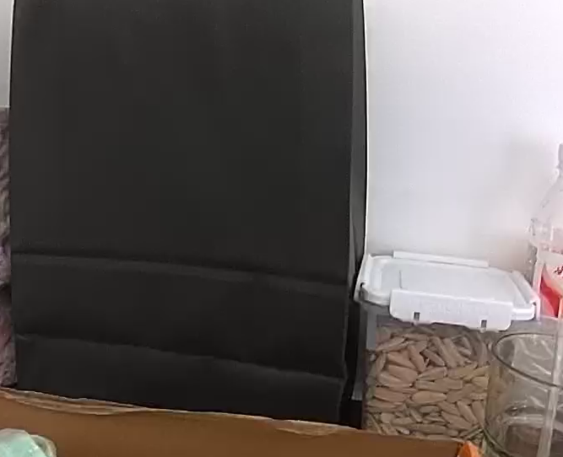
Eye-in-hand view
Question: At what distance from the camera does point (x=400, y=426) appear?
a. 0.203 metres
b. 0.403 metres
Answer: b.

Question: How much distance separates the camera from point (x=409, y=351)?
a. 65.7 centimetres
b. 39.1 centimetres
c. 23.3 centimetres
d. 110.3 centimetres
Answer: b.

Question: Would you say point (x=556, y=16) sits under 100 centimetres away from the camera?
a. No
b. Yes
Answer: b.

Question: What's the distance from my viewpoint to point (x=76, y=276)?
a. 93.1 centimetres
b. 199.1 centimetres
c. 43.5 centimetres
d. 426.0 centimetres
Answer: c.

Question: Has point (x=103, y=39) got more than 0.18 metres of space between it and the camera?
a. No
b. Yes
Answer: b.

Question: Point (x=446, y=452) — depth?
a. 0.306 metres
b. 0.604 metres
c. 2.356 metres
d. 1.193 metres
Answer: a.

